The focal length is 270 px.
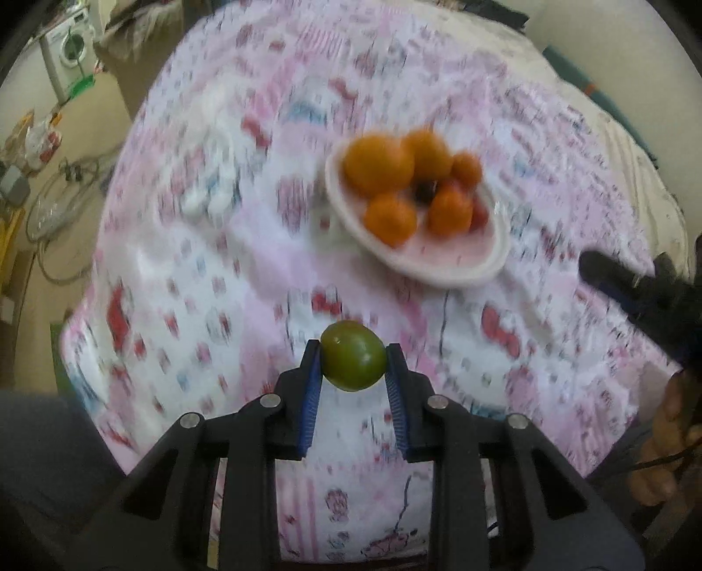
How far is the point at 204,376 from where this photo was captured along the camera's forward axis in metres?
0.15

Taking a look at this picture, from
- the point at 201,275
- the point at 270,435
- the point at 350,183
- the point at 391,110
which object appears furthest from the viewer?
the point at 391,110

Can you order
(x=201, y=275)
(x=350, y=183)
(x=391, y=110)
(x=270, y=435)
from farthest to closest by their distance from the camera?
(x=391, y=110) > (x=350, y=183) > (x=201, y=275) > (x=270, y=435)

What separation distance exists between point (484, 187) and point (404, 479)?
0.30 m

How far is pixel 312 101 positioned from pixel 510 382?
0.37 m

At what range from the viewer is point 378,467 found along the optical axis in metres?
0.15

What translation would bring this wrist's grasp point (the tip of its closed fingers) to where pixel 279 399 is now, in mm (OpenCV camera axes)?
(-23, 2, -54)

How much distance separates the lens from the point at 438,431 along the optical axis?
0.217 ft

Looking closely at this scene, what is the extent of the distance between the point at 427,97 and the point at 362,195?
232 millimetres

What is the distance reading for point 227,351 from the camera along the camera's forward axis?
158 mm

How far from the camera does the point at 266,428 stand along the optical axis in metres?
0.07

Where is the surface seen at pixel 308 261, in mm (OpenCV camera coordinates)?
(-34, -16, 208)

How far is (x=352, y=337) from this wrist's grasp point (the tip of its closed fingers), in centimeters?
1.8

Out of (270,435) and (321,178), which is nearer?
(270,435)

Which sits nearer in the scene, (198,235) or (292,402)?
(292,402)

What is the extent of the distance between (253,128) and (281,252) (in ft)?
0.46

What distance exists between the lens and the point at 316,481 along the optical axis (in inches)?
5.44

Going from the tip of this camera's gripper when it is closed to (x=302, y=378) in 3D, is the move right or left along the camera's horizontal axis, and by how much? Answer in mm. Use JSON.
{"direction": "left", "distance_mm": 17}

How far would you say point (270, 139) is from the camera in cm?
23.6

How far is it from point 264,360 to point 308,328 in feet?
0.13

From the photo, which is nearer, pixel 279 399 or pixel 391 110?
pixel 279 399

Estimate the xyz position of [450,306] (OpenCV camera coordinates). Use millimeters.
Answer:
(86, 21, 227)

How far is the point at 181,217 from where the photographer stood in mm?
176

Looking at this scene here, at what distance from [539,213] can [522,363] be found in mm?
213

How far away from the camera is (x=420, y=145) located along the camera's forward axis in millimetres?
237

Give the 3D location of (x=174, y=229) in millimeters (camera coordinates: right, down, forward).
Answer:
(-137, -40, 173)

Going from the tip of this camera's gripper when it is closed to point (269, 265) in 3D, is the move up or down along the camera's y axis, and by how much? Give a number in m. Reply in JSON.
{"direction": "up", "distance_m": 0.047}
